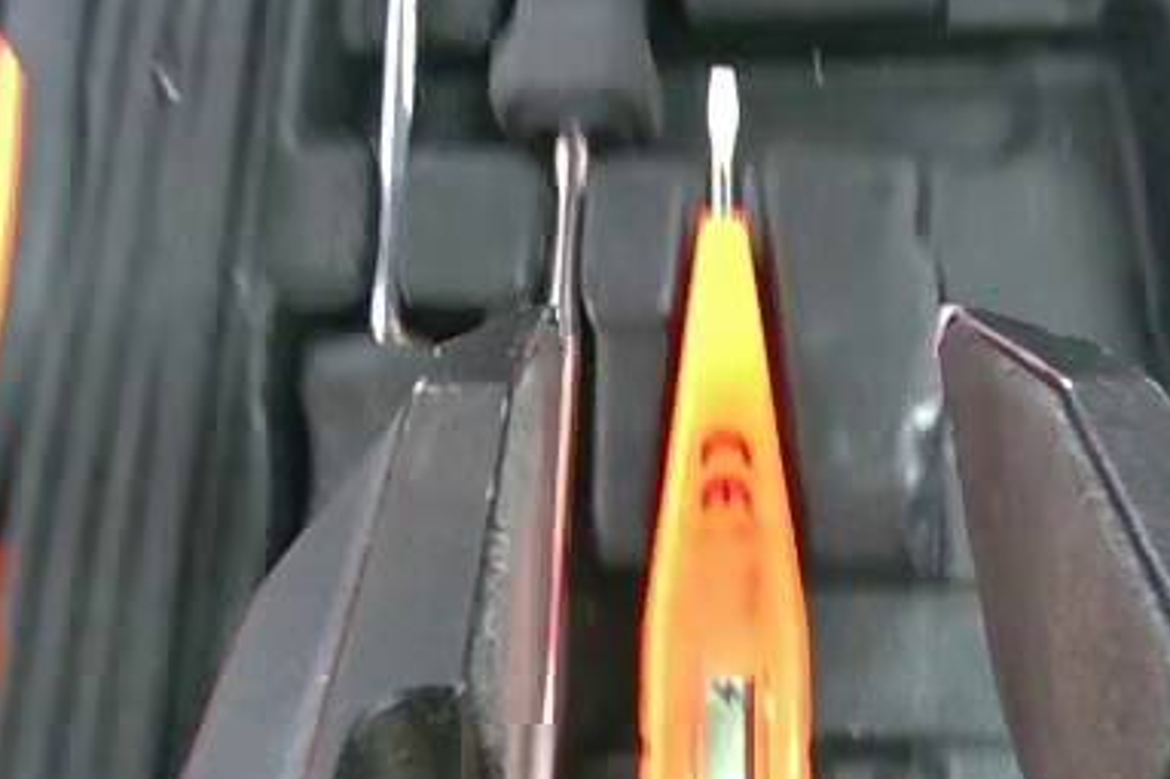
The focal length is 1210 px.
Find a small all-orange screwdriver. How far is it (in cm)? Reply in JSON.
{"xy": [719, 563], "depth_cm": 12.7}
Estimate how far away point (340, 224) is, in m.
0.15
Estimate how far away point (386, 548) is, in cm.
9.5
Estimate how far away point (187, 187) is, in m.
0.15
